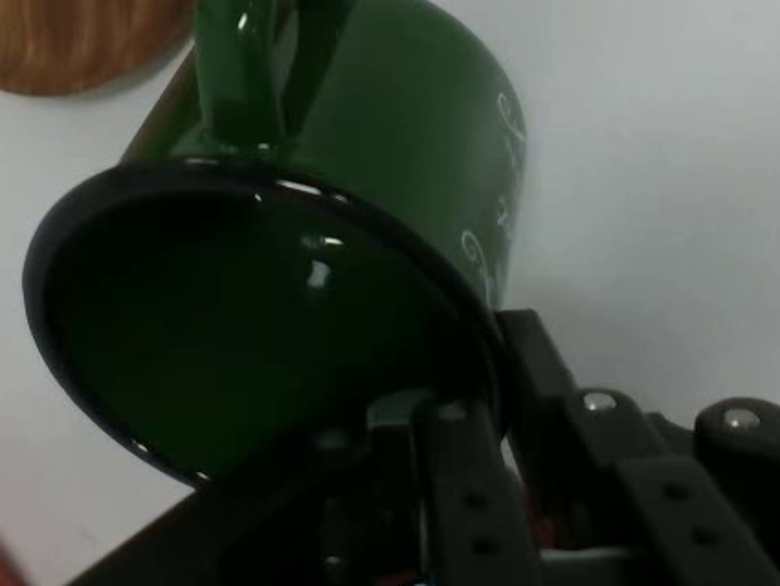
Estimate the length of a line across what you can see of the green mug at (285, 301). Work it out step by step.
Physical span: about 10.6 cm
Edge pixels: (178, 475), (458, 22)
Span in the image = sqrt((458 - 178)^2 + (475 - 22)^2) = 533 px
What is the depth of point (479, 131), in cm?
20.5
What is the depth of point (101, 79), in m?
0.318
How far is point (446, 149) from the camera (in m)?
0.189
